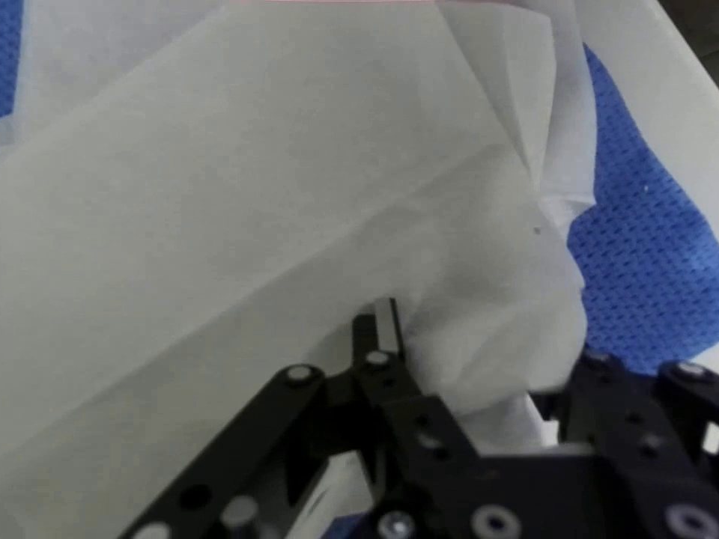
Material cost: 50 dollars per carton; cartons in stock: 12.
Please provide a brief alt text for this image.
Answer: Robotic gripper at thin, creased white sheets
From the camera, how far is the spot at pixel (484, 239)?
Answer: The picture puts the spot at pixel (484, 239) at a depth of 152 mm.
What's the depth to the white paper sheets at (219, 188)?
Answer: The picture puts the white paper sheets at (219, 188) at a depth of 159 mm.
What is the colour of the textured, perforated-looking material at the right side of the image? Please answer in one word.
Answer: Blue
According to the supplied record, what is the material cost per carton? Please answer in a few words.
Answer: 50 dollars per carton
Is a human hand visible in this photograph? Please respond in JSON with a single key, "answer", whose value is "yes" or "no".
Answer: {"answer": "no"}
